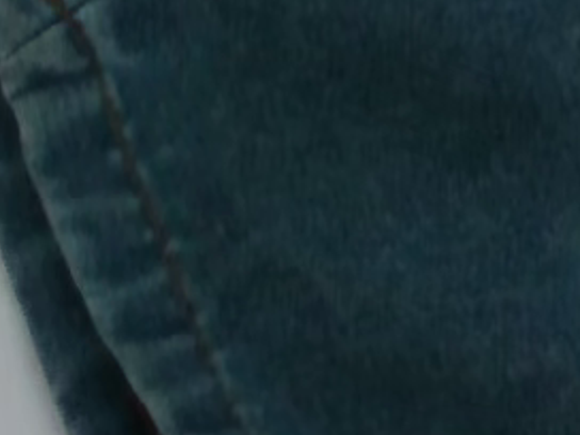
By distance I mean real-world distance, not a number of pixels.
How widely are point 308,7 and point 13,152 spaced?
0.197 feet

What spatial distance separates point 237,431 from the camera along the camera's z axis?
23.3 cm

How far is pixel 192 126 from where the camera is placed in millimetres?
235

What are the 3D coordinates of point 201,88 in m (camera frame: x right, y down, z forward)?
(-0.016, -0.024, 0.236)

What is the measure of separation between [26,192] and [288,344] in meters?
0.055

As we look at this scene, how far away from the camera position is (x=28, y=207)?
0.765 ft

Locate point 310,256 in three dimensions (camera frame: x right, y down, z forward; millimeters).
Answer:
(4, 7, 235)

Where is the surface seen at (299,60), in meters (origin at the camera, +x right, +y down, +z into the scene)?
(0.002, -0.029, 0.237)

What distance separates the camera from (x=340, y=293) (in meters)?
0.234

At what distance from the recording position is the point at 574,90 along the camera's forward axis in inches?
9.38

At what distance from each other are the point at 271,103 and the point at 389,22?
0.085 feet

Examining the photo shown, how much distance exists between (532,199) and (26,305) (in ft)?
0.305

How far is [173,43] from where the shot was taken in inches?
9.29

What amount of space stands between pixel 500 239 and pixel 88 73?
0.080 meters

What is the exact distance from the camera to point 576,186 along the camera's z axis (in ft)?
0.783

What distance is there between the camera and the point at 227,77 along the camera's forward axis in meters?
0.236

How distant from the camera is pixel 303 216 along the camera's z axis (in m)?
0.235

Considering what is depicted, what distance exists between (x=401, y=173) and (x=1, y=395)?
0.270 ft
